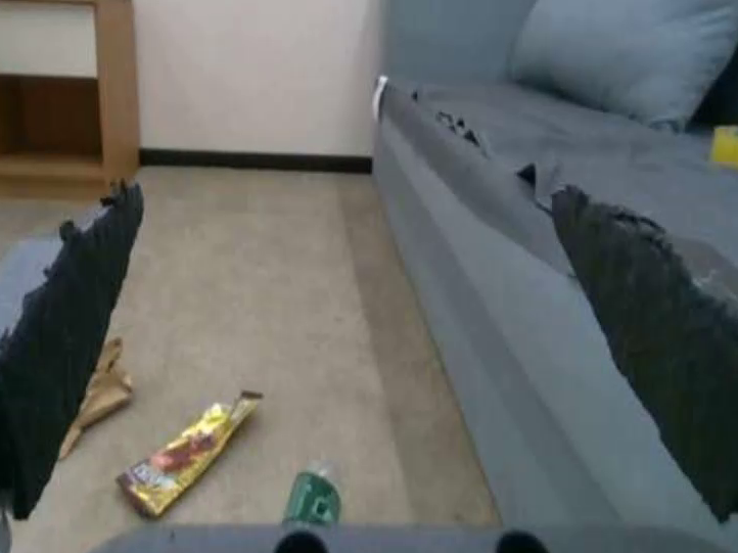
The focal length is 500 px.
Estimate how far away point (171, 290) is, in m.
1.06
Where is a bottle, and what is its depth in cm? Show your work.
Position in the image: (313, 496)
Endpoints: (289, 494), (340, 498)
Apparent size = sqrt((340 - 289)^2 + (498 - 494)^2) = 51 px
True size ≈ 6.0 cm
Depth = focal length * true size / apparent size = 500 * 6.0 / 51 = 58.8 cm
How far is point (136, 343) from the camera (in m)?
0.90
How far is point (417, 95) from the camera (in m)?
1.10
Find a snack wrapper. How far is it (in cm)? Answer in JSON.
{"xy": [187, 454], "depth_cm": 68.0}
